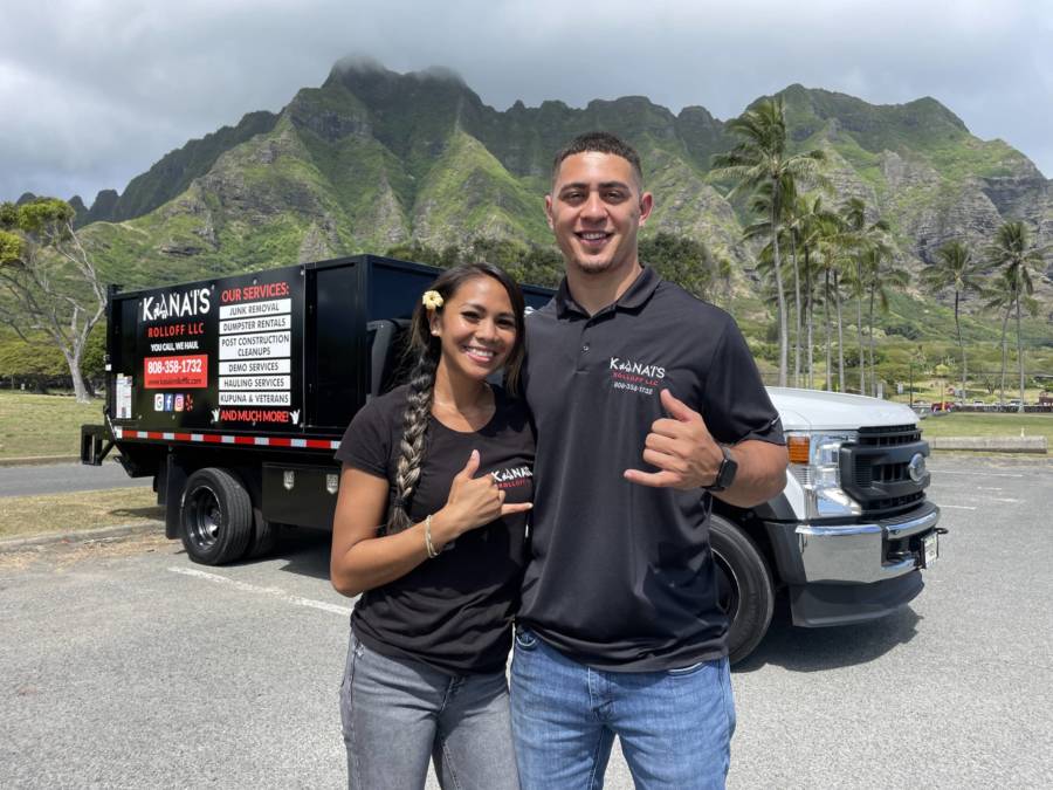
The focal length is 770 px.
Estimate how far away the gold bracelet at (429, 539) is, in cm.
170.8
